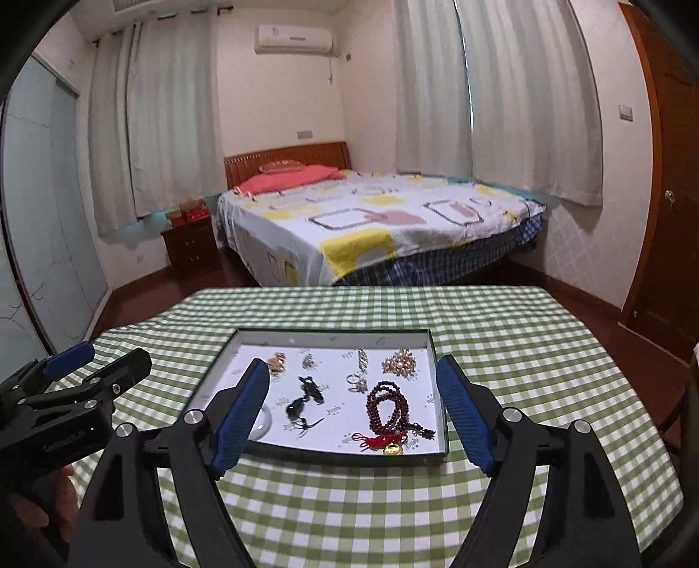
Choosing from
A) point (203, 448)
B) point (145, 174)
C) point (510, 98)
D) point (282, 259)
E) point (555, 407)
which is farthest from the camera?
point (145, 174)

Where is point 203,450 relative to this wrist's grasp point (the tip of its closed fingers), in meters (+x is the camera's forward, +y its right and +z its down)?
(-0.066, -0.048, 0.012)

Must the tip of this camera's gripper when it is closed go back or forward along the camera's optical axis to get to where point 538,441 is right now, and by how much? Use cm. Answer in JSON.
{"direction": "back", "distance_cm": 6.8}

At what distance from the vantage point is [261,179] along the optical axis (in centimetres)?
207.4

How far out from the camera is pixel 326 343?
1.410 feet

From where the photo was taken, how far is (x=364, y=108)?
7.539 ft

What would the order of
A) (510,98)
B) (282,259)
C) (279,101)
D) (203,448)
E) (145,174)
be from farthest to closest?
(279,101)
(145,174)
(510,98)
(282,259)
(203,448)

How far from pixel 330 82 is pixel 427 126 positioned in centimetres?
156.0

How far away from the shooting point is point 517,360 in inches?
14.12

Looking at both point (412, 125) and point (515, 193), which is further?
point (412, 125)

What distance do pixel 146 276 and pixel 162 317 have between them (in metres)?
2.130

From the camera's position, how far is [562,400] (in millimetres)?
270

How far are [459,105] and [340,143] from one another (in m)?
1.626

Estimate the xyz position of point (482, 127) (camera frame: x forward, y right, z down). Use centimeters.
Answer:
(137.6, 84.6, -108.7)

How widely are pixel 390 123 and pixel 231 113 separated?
5.068 ft

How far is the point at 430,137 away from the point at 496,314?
5.790ft

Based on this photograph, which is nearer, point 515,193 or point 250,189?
point 515,193

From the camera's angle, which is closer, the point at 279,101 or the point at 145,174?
the point at 145,174

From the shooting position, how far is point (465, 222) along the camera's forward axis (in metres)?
0.975

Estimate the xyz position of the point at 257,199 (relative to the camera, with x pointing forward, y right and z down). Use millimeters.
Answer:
(1722, -676, -658)

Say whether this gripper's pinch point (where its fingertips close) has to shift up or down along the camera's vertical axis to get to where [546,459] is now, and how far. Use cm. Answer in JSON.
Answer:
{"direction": "down", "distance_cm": 1.9}

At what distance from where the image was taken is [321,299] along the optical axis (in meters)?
0.609

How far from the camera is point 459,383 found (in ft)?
0.313

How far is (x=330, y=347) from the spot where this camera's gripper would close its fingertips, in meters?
0.309

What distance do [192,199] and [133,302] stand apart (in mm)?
1057

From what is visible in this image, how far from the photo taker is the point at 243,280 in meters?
1.895

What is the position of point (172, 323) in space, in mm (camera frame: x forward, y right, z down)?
(540, -440, 75)
